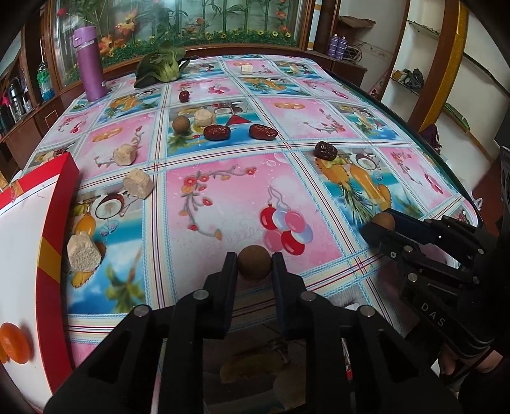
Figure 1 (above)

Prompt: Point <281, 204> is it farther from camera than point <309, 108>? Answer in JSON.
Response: {"value": false}

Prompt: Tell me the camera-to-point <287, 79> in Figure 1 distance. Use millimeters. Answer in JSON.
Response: {"value_mm": 390}

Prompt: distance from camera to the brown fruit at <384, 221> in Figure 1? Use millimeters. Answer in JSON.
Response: {"value_mm": 137}

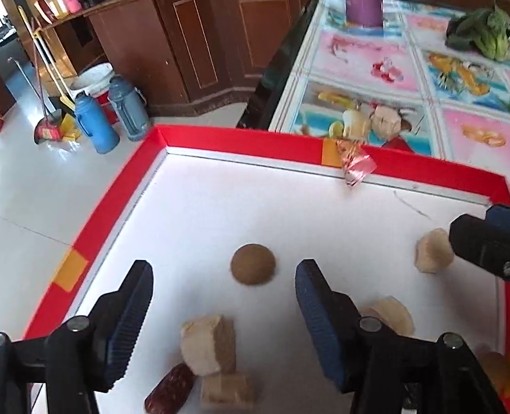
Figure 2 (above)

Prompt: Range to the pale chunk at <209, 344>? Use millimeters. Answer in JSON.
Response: {"value_mm": 115}

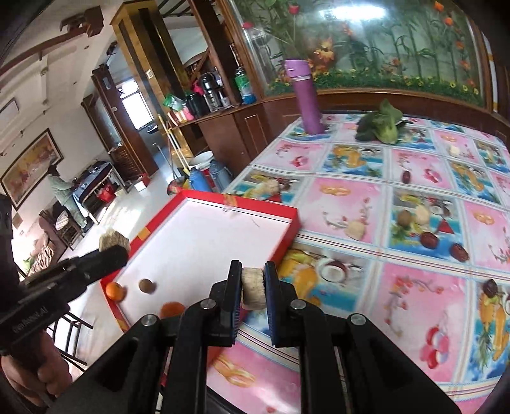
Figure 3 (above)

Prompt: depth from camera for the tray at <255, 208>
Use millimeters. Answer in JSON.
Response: {"value_mm": 297}

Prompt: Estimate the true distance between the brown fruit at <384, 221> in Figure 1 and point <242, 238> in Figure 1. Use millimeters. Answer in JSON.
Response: {"value_mm": 118}

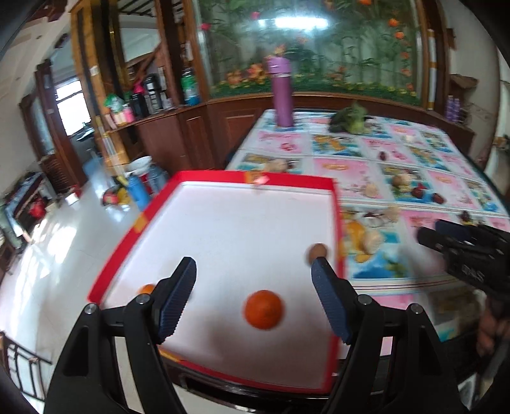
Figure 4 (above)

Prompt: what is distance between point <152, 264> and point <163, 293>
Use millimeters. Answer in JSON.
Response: {"value_mm": 165}

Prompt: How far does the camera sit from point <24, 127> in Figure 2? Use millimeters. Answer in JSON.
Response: {"value_mm": 1953}

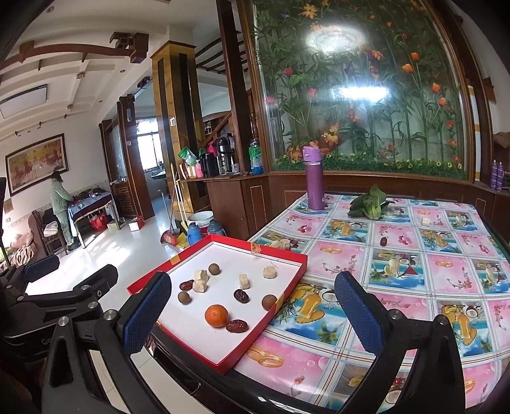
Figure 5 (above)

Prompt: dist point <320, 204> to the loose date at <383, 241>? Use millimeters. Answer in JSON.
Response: {"value_mm": 305}

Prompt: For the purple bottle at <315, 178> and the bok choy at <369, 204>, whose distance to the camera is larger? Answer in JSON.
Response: {"value": "purple bottle"}

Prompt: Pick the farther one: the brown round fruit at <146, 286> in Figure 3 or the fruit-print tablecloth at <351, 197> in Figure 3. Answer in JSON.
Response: {"value": "fruit-print tablecloth"}

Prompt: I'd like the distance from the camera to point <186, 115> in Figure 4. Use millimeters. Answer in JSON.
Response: {"value_mm": 1286}

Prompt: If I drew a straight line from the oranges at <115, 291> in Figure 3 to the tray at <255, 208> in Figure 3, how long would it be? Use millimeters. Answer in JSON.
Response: {"value_mm": 266}

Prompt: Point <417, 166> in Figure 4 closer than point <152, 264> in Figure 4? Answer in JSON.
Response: {"value": false}

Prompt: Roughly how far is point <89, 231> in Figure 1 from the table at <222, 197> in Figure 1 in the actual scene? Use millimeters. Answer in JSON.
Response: {"value_mm": 126}

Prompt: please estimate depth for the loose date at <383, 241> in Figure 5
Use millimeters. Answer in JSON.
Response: {"value_mm": 386}

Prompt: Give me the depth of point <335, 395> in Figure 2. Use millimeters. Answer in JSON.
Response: {"value_mm": 117}

